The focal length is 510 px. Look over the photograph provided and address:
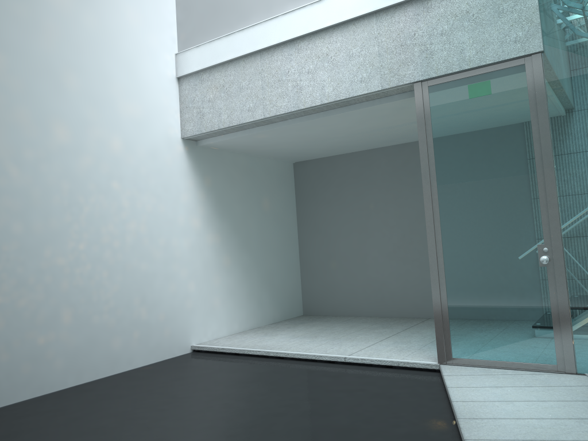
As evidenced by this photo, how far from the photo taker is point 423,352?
4.01 metres

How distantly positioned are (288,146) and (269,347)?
219 cm

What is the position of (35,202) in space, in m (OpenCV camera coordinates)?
(-1.93, 0.00, 3.80)

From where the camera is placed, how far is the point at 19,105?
12.4 ft

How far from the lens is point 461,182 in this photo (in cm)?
357

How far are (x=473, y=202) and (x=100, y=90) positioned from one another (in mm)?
3175

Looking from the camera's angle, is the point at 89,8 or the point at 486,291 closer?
the point at 486,291

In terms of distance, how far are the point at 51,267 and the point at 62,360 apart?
709 millimetres

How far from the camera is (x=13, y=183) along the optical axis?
3.68 metres

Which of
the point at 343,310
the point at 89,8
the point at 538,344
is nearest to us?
the point at 538,344

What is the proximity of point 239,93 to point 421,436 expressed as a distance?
3287mm

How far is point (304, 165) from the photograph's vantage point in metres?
6.67

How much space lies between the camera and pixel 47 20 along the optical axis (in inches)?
159

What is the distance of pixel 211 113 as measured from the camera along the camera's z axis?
192 inches

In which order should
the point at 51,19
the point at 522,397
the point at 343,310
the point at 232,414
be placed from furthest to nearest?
the point at 343,310, the point at 51,19, the point at 232,414, the point at 522,397

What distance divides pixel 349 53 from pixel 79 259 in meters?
2.71

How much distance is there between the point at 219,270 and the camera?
17.7ft

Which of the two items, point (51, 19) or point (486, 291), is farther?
point (51, 19)

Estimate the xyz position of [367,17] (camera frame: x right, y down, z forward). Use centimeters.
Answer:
(57, -145, 399)

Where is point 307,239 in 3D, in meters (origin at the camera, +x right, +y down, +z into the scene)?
(0.18, 0.47, 6.60)

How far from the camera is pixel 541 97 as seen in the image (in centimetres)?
329

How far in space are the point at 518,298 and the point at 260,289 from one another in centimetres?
321

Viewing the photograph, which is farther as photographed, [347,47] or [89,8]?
[89,8]
